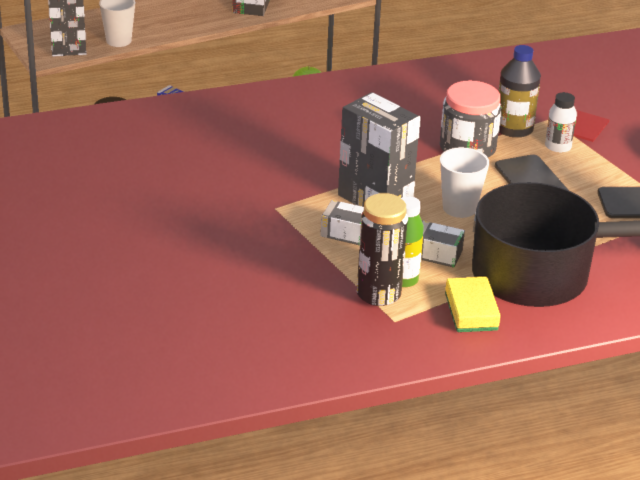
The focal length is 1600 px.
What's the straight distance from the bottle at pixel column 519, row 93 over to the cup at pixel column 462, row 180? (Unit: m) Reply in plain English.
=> They're about 0.26 meters apart.
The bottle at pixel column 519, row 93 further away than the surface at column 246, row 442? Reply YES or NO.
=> NO
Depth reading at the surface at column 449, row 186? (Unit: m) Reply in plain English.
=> Its depth is about 2.34 meters.
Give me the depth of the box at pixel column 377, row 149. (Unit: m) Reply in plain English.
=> Close to 2.30 meters.
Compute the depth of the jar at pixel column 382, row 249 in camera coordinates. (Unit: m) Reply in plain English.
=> Approximately 2.12 meters.
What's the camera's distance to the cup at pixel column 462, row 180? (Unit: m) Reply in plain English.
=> The cup at pixel column 462, row 180 sits about 2.32 meters away.
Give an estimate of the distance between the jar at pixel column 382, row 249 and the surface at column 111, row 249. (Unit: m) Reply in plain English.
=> I get 0.41 meters.
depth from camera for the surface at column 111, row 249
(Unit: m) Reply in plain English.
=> Close to 2.27 meters.
